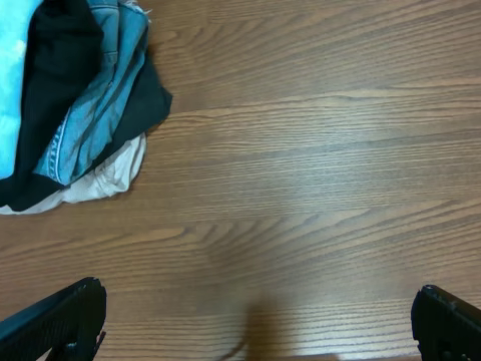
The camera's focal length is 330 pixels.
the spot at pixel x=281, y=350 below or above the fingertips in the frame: Below.
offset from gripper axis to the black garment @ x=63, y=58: Left by 18 cm, up by 4 cm.
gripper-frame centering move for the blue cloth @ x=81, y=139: Left by 20 cm, down by 5 cm.
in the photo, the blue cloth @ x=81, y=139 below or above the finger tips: Above.
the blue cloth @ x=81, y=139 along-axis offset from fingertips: 27 cm.
